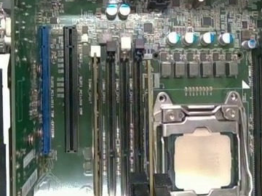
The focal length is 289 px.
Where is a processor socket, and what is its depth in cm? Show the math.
Location: (206, 152)
Edge pixels: (157, 153), (248, 147)
Size in the image = √((248 − 157)² + (153 − 147)²) = 91 px
Actual size ≈ 7.1 cm
Distance from the camera = focal length × actual size / size in the image = 289 × 7.1 / 91 = 22.5 cm
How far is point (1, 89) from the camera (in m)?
0.140
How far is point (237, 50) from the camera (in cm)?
22.4
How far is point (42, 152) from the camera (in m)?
0.196
